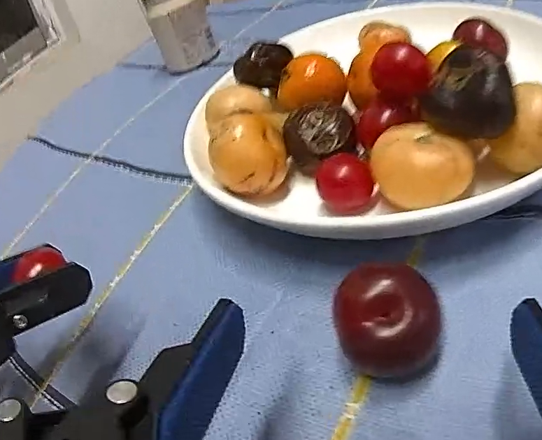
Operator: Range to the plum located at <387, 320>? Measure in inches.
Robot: About 5.1 inches.
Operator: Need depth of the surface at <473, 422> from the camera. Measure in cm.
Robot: The camera is 12.4 centimetres from the surface at <473, 422>.
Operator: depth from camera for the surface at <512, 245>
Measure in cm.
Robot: I'd estimate 16.6 centimetres.
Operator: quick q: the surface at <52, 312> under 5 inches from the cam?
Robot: No
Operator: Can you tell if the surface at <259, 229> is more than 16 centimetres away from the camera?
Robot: Yes
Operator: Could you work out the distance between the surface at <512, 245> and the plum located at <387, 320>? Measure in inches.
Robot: I'd say 3.2 inches.
